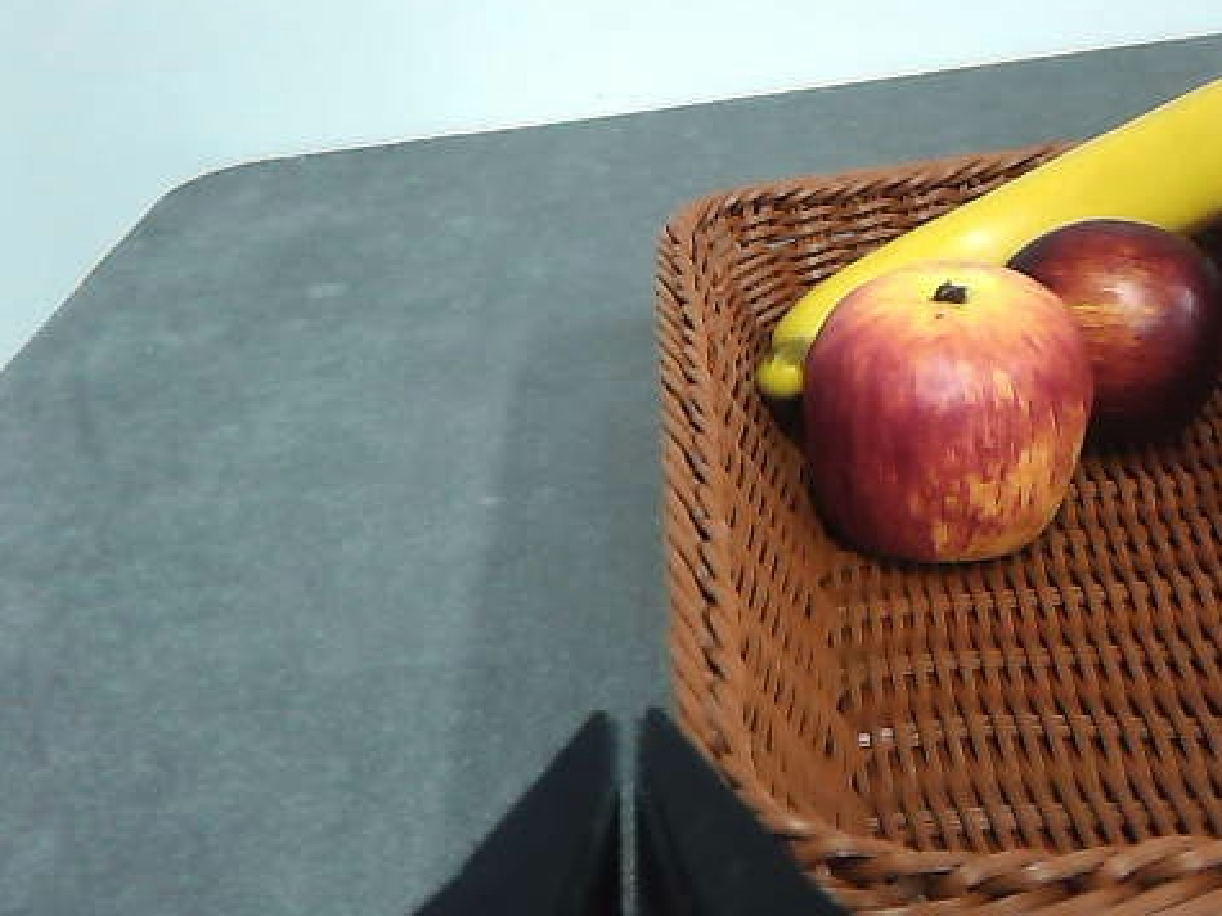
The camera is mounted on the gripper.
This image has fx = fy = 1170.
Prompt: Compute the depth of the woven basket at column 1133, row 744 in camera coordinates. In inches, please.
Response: Around 9.8 in.

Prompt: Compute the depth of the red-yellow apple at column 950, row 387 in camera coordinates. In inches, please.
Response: Around 10.5 in.

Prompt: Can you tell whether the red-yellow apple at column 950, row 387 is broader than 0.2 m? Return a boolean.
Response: False

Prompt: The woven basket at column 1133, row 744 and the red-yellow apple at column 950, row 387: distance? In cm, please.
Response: Around 8.6 cm.

